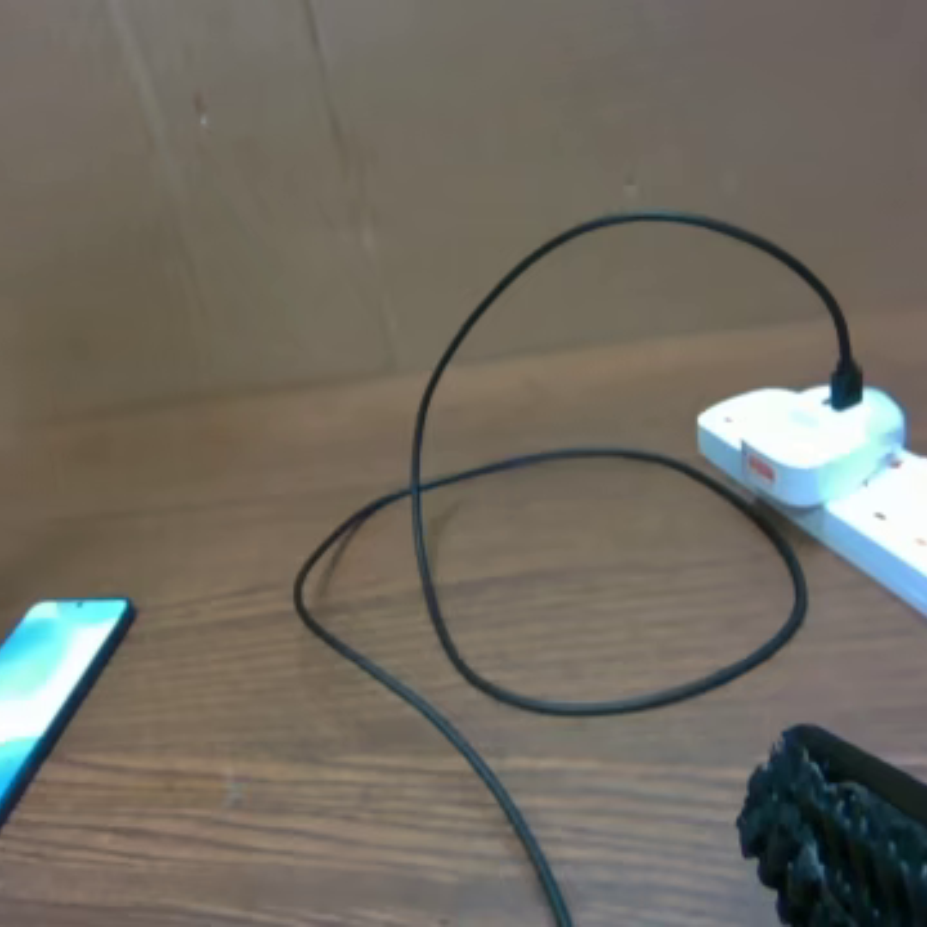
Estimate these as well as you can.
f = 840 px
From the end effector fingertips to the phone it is sixteen inches.
